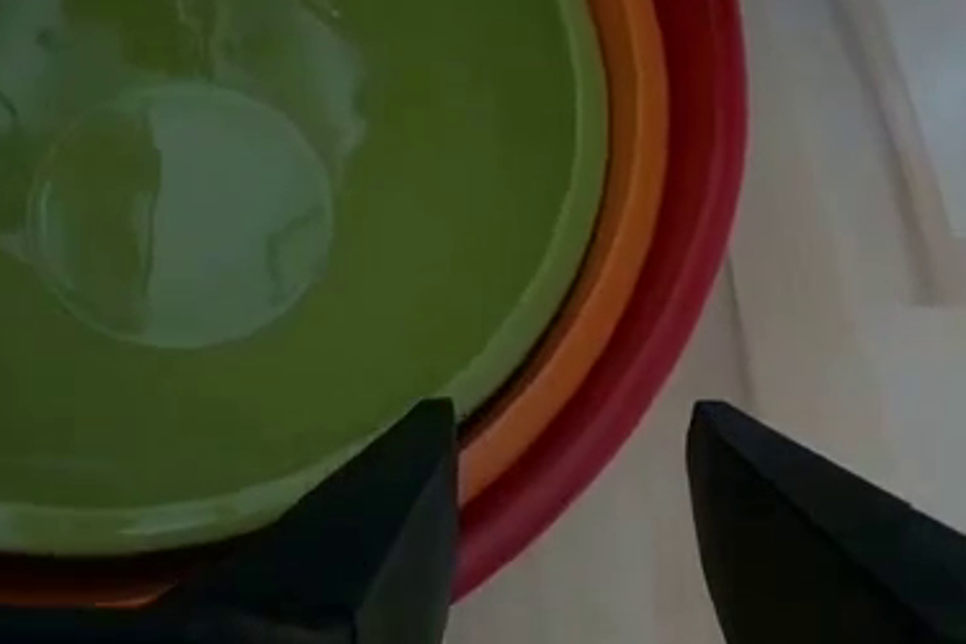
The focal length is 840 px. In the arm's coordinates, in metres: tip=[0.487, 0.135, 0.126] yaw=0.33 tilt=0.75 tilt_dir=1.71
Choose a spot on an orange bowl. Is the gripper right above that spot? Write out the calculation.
Orange bowl: pixel (622, 104)
Where the gripper would land: (527, 464)
Gap right in the image ≈ 0.021 m
Gap up in the image ≈ 0.072 m
Image right, in the arm's axes = (cos(yaw), sin(yaw)) = (cos(0.33), sin(0.33)) = (0.946, 0.324)
Image up, in the arm's axes = (-sin(yaw), cos(yaw)) = (-0.324, 0.946)
Move = gap right · image right + gap up · image up = 0.021 · (0.946, 0.324) + 0.072 · (-0.324, 0.946) = (-0.003, 0.075) m
Goal = tip + move = (0.487, 0.135) + (-0.003, 0.075) = (0.484, 0.210) m
Distance to move = √((-0.003)² + 0.075²) = 0.075 m
Lined up (within 0.02 m)? 0.075 ≥ 0.02, so no
